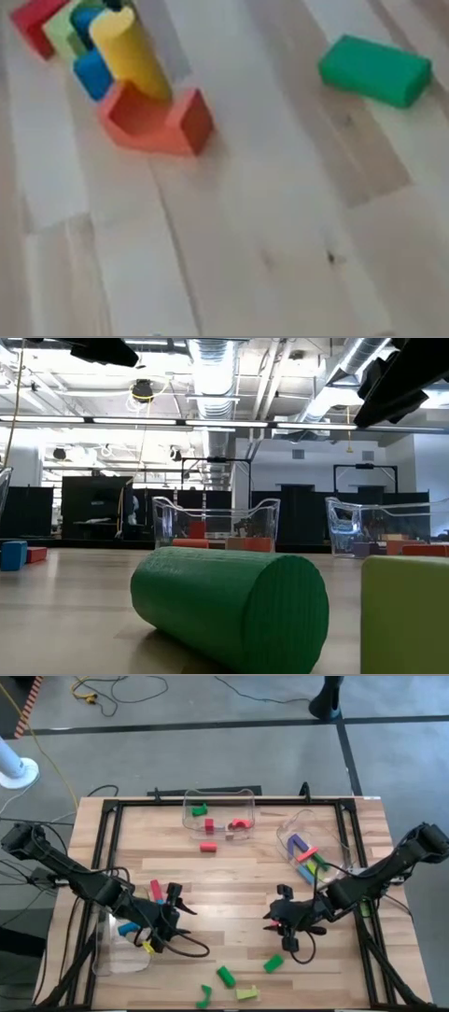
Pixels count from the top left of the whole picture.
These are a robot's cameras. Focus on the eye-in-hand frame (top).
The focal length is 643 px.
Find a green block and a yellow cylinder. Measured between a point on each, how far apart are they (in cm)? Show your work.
Green block: pixel (376, 70), depth ≈ 36.8 cm
Yellow cylinder: pixel (121, 46), depth ≈ 38.1 cm
Difference across the image ≈ 15.1 cm
Depth difference = 38.1 − 36.8 = 1.3 cm
Straight-line distance = √(difference across the image² + depth difference²) = √(15.1² + 1.3²) = 15.2 cm
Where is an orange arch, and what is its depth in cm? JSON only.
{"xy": [156, 119], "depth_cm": 39.7}
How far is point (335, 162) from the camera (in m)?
0.36
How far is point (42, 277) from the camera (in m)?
0.37
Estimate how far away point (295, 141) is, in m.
0.38
